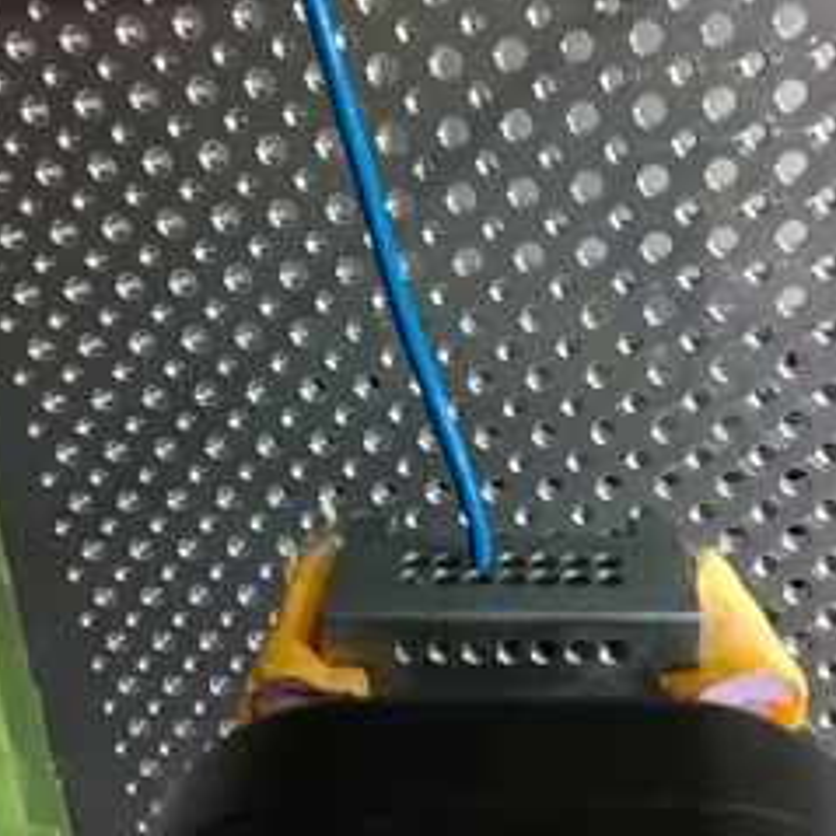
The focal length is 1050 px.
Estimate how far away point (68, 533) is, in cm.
40.7
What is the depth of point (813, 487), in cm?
34.2
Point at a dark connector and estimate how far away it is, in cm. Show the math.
Position in the image: (512, 606)
Edges: (323, 605), (701, 610)
Span in pixels = √((701 - 323)² + (610 - 605)²) = 378 px
Real span ≈ 4.1 cm
Depth = focal length × real span / span in pixels = 1050 × 4.1 / 378 = 11.4 cm
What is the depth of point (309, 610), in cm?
12.3
